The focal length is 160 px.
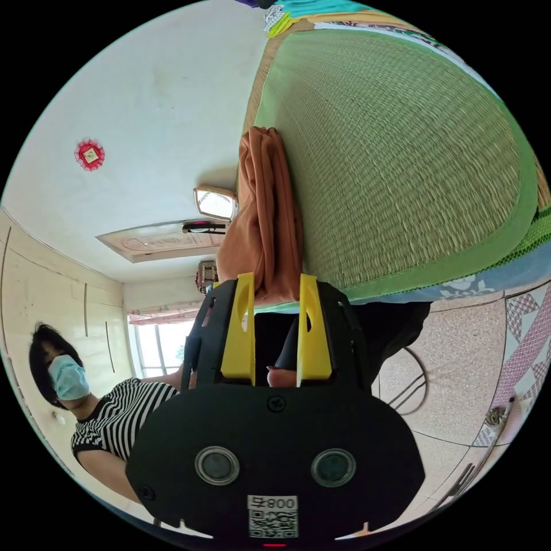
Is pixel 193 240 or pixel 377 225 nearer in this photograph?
pixel 377 225

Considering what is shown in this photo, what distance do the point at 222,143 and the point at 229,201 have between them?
48.3cm

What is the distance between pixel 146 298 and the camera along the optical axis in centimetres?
284.9

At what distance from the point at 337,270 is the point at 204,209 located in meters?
1.503

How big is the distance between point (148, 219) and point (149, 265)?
147.9 cm

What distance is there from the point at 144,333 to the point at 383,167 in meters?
4.524

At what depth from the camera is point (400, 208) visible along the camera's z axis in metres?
0.091

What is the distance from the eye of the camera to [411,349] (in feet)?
1.765

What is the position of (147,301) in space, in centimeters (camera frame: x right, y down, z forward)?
(-287.8, 48.5, 284.6)

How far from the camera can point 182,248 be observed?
2247 millimetres

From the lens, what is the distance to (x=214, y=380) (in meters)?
0.055

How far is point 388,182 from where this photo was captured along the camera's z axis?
95mm

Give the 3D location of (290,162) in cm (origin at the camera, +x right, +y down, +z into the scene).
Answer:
(2.2, -21.8, 25.6)

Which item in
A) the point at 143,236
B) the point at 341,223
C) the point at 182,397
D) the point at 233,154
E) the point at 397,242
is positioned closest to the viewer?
the point at 182,397

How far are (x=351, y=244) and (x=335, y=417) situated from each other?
5.51 inches

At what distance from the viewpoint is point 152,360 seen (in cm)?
287.2

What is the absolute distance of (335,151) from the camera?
0.470ft

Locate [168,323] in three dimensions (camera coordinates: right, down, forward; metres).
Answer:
(-2.366, 0.942, 2.923)

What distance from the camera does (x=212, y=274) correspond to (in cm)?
267.5

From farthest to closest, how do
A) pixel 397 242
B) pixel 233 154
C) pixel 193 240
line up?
pixel 193 240 > pixel 233 154 > pixel 397 242

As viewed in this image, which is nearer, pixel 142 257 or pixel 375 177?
pixel 375 177

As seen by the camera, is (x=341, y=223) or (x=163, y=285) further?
(x=163, y=285)

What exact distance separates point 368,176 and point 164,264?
10.470ft
